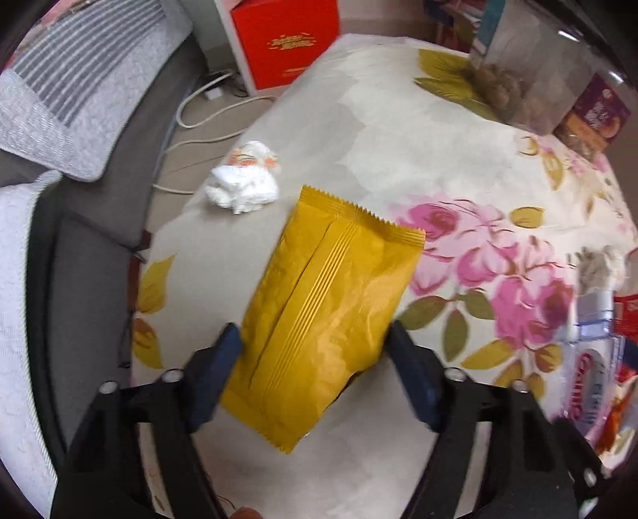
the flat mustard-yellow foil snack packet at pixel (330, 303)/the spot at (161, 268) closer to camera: the flat mustard-yellow foil snack packet at pixel (330, 303)
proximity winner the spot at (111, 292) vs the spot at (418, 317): the spot at (418, 317)
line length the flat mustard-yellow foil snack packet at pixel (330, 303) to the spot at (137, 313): 0.132 m
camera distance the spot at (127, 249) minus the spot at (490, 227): 0.271 m
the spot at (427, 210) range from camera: 0.136 m
